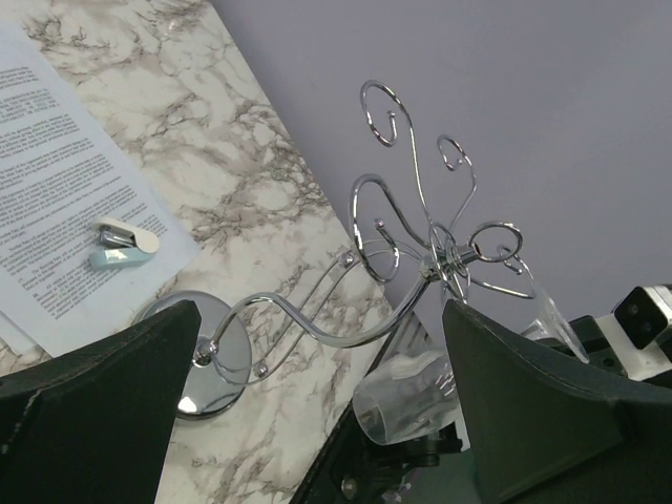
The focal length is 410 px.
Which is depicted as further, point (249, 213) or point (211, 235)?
point (249, 213)

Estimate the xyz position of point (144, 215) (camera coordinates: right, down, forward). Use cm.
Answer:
(-22.6, -4.8, 47.4)

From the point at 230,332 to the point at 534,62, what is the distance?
562mm

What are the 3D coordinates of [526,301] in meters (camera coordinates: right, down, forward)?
(0.344, 0.082, 0.752)

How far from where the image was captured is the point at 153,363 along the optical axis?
0.112 meters

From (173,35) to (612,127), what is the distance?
663 millimetres

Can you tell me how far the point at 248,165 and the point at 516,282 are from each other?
511mm

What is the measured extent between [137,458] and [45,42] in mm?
539

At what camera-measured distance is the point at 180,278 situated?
0.485m

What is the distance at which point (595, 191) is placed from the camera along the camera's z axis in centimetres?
62.4

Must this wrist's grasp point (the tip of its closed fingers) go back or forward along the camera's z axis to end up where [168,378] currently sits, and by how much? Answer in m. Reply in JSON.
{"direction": "back", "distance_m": 0.027}

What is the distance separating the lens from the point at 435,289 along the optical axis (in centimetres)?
84.3

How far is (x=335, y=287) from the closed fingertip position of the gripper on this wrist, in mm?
554

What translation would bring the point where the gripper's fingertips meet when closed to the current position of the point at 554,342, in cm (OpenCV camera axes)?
(18.1, 5.1, 18.2)

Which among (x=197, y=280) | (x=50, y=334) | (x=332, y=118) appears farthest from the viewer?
(x=332, y=118)

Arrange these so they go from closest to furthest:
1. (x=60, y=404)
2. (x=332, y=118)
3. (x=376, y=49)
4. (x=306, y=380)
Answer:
(x=60, y=404) → (x=306, y=380) → (x=376, y=49) → (x=332, y=118)

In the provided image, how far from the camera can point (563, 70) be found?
22.71 inches

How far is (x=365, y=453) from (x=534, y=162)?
51.5cm

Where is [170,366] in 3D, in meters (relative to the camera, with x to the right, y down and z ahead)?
(-0.051, 0.033, 0.124)

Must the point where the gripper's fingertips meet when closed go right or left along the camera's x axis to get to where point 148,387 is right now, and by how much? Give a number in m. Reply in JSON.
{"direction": "left", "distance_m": 0.045}

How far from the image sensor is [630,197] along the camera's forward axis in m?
0.607

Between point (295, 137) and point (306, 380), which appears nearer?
point (306, 380)

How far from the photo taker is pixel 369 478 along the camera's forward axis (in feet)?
1.954

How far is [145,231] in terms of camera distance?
1.449 feet

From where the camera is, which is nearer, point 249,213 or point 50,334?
point 50,334

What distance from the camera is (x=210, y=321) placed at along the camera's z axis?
467 millimetres
